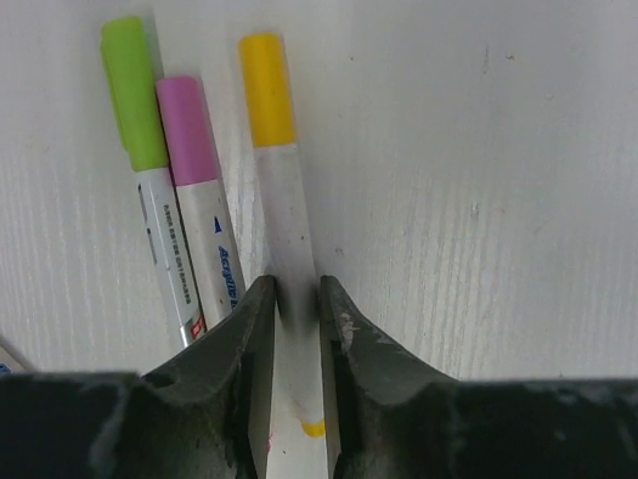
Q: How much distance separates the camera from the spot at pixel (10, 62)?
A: 137 millimetres
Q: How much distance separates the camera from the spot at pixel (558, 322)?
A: 153 millimetres
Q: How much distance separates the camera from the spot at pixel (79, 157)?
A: 142 millimetres
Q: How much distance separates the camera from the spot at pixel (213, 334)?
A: 98 millimetres
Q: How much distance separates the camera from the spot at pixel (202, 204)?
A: 141 millimetres
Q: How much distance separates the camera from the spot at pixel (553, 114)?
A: 140 millimetres
